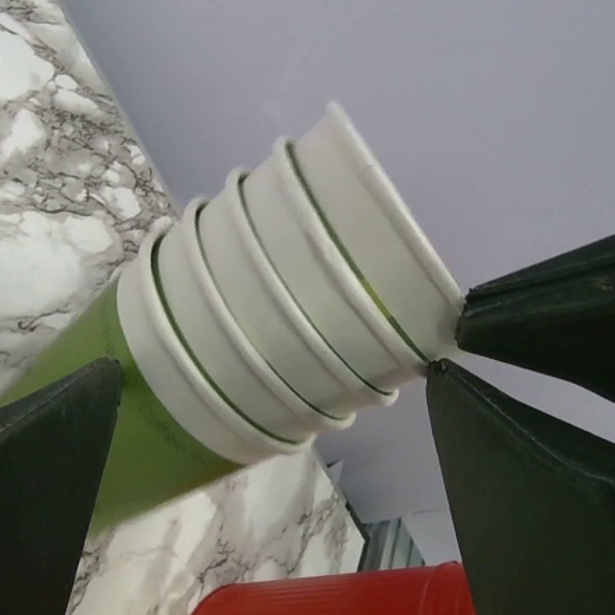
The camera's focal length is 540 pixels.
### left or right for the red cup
right

